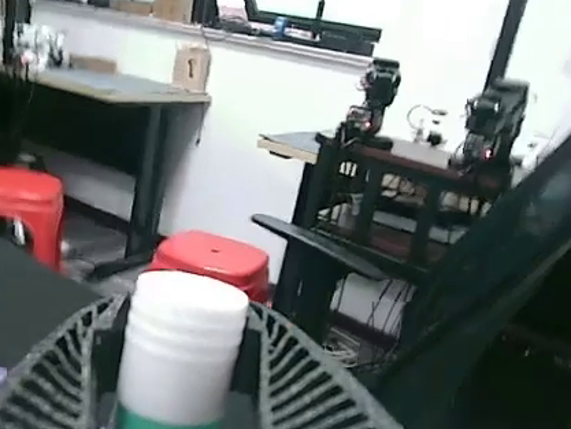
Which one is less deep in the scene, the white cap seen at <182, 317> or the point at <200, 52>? the white cap seen at <182, 317>
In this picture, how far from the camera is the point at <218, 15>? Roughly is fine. approx. 220 centimetres
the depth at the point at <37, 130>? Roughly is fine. approx. 236 centimetres
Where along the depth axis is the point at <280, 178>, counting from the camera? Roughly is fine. approx. 209 centimetres
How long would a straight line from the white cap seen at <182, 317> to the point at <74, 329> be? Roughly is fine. approx. 2 centimetres
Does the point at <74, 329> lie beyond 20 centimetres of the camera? no
